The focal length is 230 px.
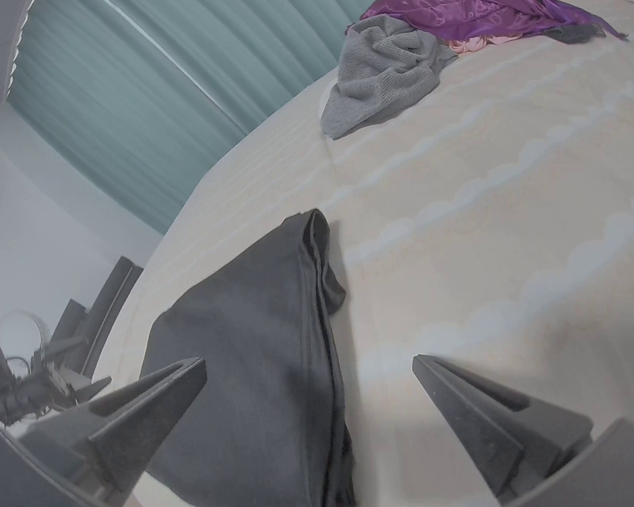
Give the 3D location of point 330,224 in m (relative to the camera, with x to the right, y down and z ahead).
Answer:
(0.012, -0.025, 0.199)

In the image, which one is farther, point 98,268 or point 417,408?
point 98,268

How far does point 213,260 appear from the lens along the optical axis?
1.085 ft

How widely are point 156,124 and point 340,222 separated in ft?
6.471

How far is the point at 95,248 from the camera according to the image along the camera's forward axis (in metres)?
1.739

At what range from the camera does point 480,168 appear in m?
0.133

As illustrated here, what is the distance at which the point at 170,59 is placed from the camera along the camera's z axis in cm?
101.8

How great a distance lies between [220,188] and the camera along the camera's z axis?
0.642 metres

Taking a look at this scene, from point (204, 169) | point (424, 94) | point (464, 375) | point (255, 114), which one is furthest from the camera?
point (204, 169)

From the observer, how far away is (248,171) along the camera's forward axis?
53.3 cm

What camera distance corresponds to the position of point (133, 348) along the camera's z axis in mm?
379

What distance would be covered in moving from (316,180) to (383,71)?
171 mm

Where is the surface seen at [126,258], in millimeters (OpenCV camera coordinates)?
(-1959, 56, 1868)

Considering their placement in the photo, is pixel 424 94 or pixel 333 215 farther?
pixel 424 94

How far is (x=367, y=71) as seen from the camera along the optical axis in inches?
9.57

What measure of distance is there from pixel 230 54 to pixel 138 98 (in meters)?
0.817

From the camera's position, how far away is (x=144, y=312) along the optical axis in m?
0.454

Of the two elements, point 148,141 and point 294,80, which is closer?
point 294,80

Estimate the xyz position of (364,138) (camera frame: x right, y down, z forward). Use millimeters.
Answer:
(59, -140, 255)

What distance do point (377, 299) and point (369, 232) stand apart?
0.056 metres

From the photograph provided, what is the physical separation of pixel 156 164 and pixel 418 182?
219.2 centimetres

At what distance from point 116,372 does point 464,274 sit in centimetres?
67.3

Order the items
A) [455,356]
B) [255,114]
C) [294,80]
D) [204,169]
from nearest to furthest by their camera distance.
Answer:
[455,356], [294,80], [255,114], [204,169]
